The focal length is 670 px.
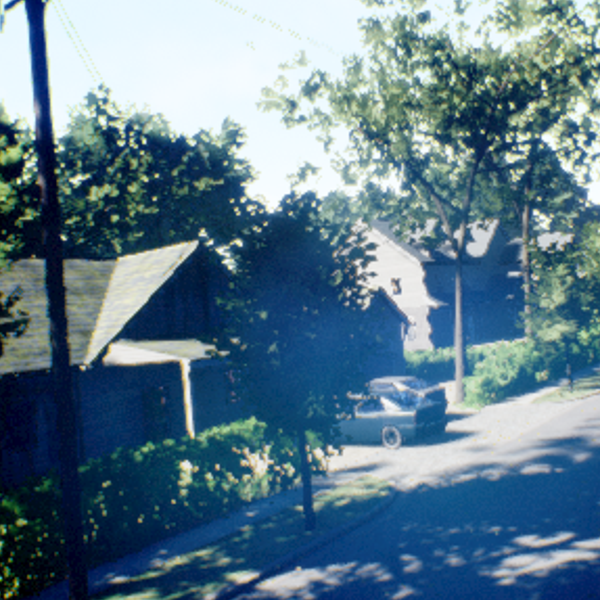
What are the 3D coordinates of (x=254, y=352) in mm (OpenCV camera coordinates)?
(-744, 935, 12417)

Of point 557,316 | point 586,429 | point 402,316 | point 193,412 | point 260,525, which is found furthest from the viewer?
point 402,316

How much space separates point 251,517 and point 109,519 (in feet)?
9.16

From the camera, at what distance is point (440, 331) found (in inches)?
2099

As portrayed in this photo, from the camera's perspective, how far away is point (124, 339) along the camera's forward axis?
83.5 ft

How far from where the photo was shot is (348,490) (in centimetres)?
1549

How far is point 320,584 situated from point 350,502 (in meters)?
4.00

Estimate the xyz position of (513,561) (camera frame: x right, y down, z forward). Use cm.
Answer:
(332, 401, 1009)

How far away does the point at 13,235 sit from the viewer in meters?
57.2

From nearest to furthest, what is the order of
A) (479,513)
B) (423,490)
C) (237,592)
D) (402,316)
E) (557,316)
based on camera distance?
1. (237,592)
2. (479,513)
3. (423,490)
4. (557,316)
5. (402,316)

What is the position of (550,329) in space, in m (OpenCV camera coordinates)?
(10.15, 1.19, 25.76)

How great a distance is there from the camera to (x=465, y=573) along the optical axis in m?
9.93

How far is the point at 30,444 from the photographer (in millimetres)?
23254

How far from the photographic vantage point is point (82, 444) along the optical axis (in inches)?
949

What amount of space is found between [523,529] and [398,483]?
15.1ft

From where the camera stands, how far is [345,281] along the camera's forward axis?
41.0ft

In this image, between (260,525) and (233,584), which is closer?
(233,584)

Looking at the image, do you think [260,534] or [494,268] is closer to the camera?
[260,534]

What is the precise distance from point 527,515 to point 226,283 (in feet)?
64.2

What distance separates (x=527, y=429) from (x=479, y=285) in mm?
41091

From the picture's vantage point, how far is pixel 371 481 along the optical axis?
1596 centimetres

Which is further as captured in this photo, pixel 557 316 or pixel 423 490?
pixel 557 316

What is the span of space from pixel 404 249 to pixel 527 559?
142 ft
